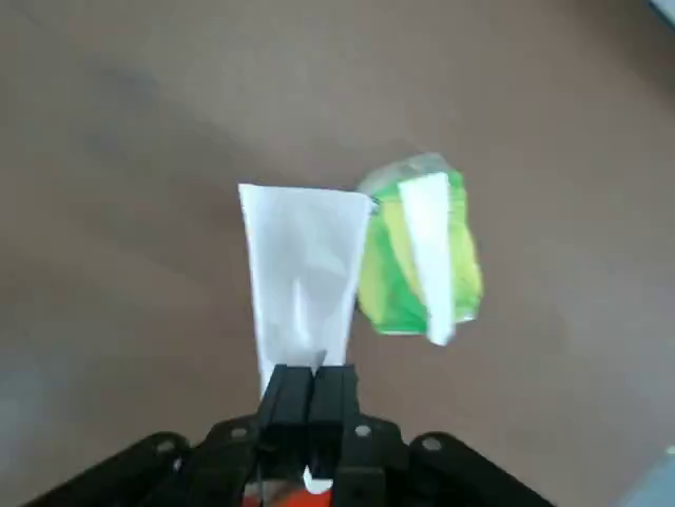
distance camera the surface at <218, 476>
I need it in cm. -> About 8 cm
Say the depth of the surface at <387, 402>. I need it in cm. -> About 42 cm
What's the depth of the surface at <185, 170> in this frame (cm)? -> About 34 cm
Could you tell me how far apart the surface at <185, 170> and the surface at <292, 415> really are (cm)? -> About 28 cm
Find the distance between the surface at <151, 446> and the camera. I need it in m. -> About 0.09 m
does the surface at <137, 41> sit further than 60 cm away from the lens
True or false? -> False
